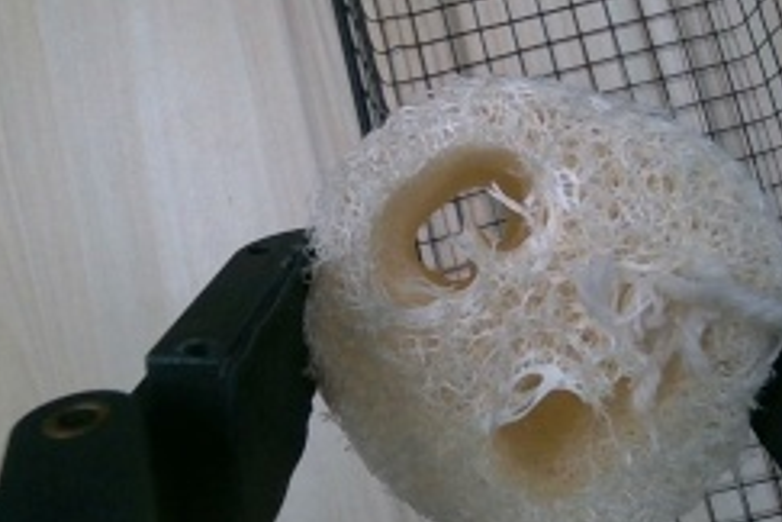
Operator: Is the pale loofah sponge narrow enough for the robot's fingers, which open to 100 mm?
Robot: yes
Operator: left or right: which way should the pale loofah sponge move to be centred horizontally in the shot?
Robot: left
